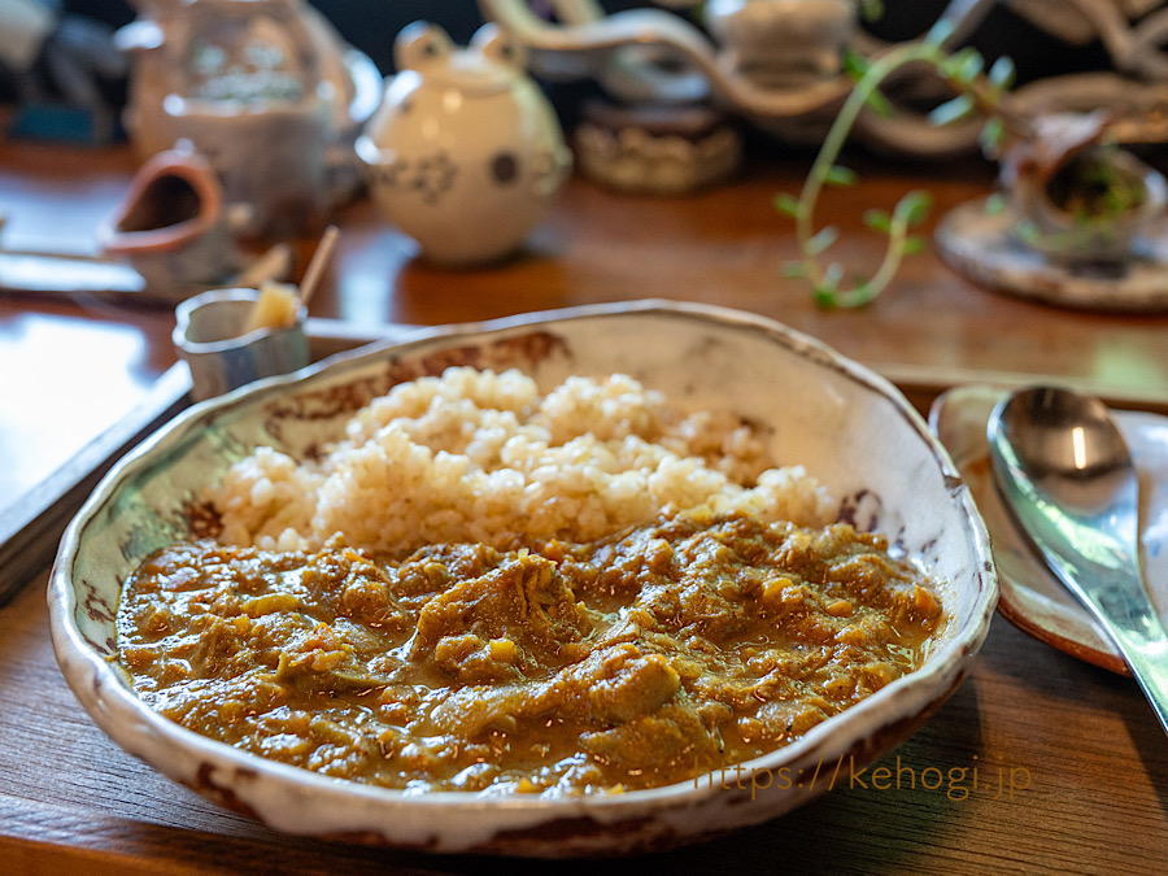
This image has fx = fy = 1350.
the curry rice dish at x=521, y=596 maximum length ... 19 centimetres
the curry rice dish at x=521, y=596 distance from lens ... 32 centimetres
